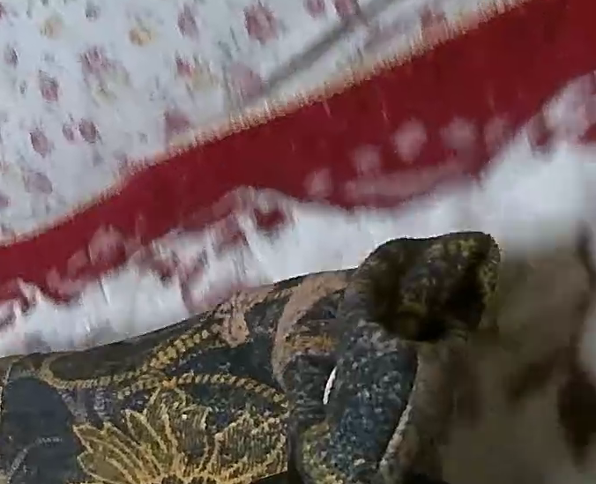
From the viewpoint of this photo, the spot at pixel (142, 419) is 0.181 meters away.
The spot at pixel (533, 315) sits 0.195 meters from the camera.
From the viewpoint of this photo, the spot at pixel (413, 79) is 0.334 meters away.
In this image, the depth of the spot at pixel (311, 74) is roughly 0.387 meters.
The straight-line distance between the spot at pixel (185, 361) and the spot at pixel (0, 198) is 0.476 meters.
